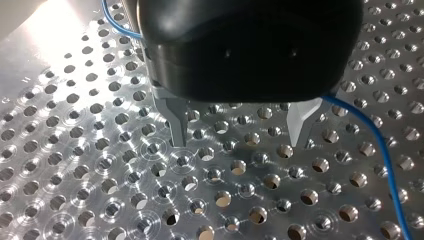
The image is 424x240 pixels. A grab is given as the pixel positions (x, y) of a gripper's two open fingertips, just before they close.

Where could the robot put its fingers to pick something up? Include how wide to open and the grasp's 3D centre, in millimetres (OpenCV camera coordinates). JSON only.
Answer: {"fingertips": [[363, 170], [368, 105]], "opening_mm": 42, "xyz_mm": [81, 4, 164]}

